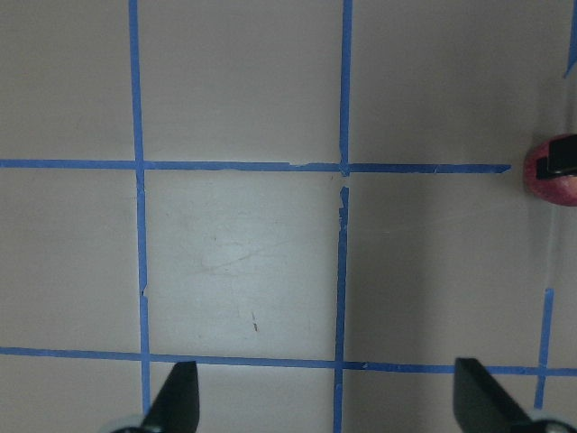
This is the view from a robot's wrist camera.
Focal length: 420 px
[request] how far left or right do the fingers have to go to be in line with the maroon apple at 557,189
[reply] 25.7 centimeters right.
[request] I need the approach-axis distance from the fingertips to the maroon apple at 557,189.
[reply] 26.7 centimeters forward.
